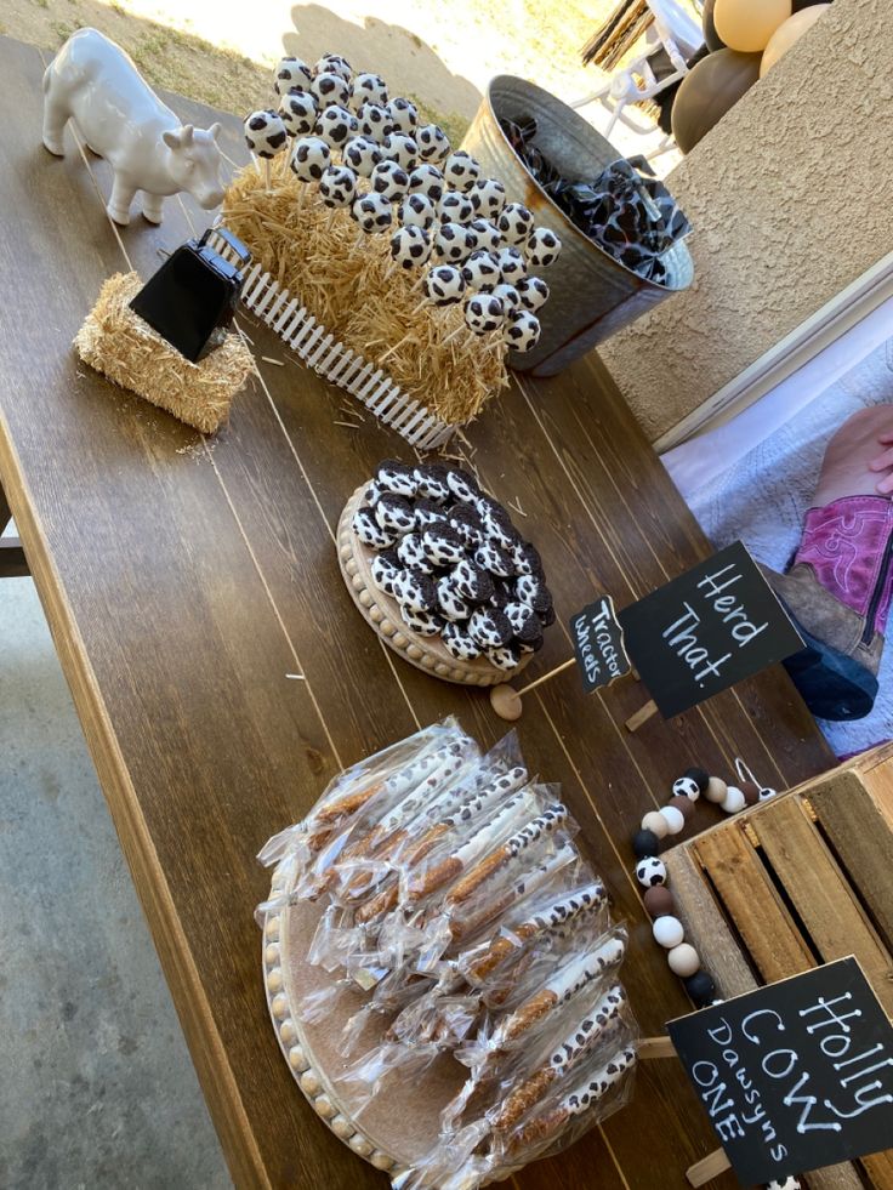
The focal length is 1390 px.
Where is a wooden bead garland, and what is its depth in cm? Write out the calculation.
Pixel: (659, 874)
Opposite edges: (693, 1002), (700, 769)
Size in the image = sqrt((700 - 693)^2 + (1002 - 769)^2) = 233 px
True size: about 21.3 cm
Distance = focal length * true size / size in the image = 1390 * 21.3 / 233 = 127.1 cm
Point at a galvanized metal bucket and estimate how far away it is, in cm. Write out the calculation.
Pixel: (579, 261)
Opposite edges: (508, 74), (603, 341)
Size in the image = sqrt((603 - 508)^2 + (341 - 74)^2) = 283 px
True size: about 31.4 cm
Distance = focal length * true size / size in the image = 1390 * 31.4 / 283 = 154.2 cm
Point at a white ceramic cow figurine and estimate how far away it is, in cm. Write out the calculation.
Pixel: (126, 129)
Opposite edges: (56, 56), (211, 209)
Size in the image = sqrt((211 - 56)^2 + (209 - 56)^2) = 218 px
True size: about 19.8 cm
Distance = focal length * true size / size in the image = 1390 * 19.8 / 218 = 126.2 cm
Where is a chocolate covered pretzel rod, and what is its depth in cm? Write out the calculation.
Pixel: (561, 1059)
Opposite edges: (496, 1129), (624, 991)
Size in the image = sqrt((624 - 496)^2 + (1129 - 991)^2) = 188 px
True size: about 13.7 cm
Distance = focal length * true size / size in the image = 1390 * 13.7 / 188 = 101.3 cm
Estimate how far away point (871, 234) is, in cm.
153.5
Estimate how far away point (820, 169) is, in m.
1.571
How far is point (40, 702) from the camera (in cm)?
175.4
